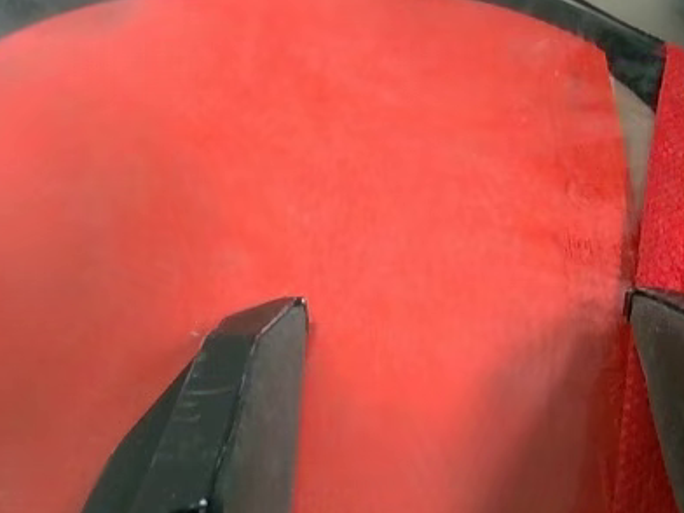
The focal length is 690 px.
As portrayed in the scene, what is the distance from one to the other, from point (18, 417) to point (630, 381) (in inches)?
3.59

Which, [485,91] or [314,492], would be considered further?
[485,91]

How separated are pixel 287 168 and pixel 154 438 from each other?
6.6 cm

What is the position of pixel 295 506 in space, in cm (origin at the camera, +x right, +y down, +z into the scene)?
(-0.6, 3.5, 9.7)

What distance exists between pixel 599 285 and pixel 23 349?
0.092 meters

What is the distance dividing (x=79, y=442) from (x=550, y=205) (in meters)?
0.087

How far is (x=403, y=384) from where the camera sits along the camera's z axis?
107 mm

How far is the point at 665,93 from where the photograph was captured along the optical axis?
13.1 cm

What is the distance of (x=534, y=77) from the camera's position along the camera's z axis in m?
0.137

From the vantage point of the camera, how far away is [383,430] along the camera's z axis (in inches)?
4.06

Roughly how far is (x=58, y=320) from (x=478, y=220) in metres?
0.071

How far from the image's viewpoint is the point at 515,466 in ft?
0.329

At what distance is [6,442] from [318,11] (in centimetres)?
9.7

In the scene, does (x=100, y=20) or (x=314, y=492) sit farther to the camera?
(x=100, y=20)

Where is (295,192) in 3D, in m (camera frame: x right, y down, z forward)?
(-0.008, -0.011, 0.123)

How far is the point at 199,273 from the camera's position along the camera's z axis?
0.376 ft

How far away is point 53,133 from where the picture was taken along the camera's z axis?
0.123 m

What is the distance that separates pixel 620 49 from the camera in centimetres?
13.8

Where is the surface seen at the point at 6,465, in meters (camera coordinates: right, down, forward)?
(-0.045, 0.028, 0.097)

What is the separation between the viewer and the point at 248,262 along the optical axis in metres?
0.116
